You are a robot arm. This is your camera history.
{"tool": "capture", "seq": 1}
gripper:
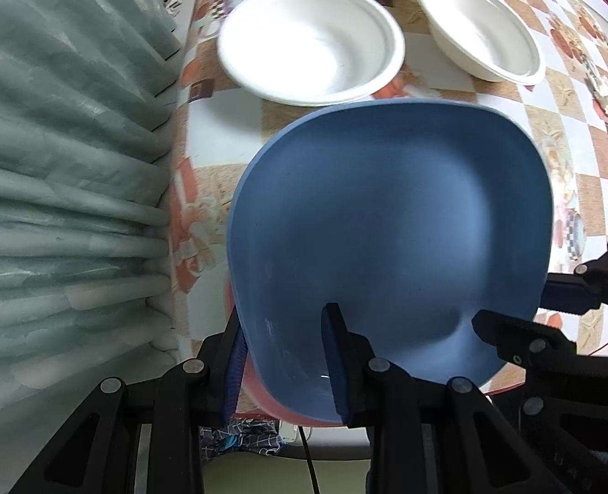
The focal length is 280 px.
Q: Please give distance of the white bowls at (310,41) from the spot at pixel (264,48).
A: about 49 millimetres
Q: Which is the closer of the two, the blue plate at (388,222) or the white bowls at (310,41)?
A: the blue plate
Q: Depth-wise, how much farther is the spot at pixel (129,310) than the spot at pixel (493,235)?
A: about 534 millimetres
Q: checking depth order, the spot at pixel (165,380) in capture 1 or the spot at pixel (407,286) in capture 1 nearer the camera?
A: the spot at pixel (165,380) in capture 1
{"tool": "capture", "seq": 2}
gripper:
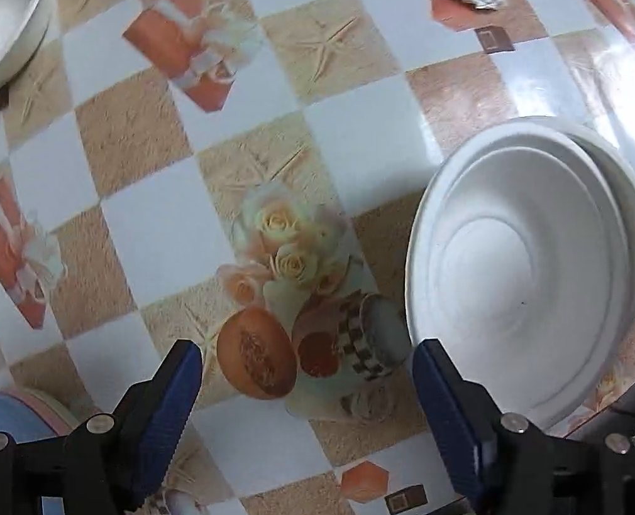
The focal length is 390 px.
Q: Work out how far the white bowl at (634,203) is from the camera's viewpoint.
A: about 164 millimetres
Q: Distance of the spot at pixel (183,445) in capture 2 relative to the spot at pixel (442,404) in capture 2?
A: about 189 millimetres
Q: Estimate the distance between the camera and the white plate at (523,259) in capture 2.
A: about 210 millimetres
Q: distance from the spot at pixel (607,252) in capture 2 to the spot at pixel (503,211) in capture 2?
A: about 74 millimetres
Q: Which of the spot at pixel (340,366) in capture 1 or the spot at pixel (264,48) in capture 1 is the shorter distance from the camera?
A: the spot at pixel (340,366) in capture 1
